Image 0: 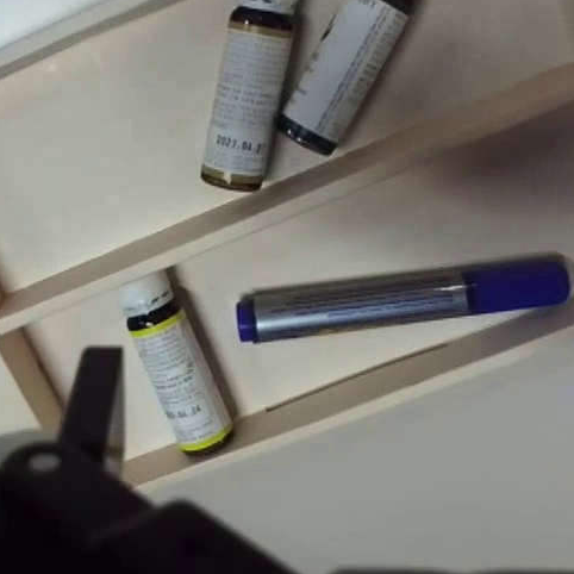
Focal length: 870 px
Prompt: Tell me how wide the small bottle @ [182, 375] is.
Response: roughly 0.9 inches

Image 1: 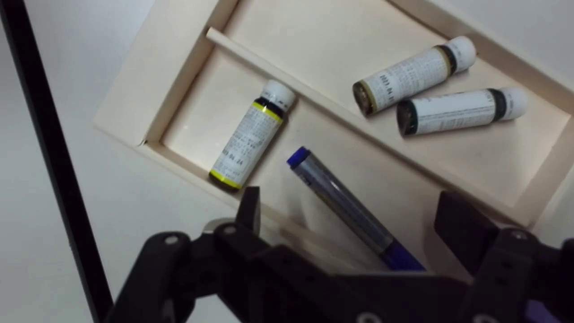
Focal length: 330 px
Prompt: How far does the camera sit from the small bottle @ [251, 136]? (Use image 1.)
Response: Approximately 8.3 inches.

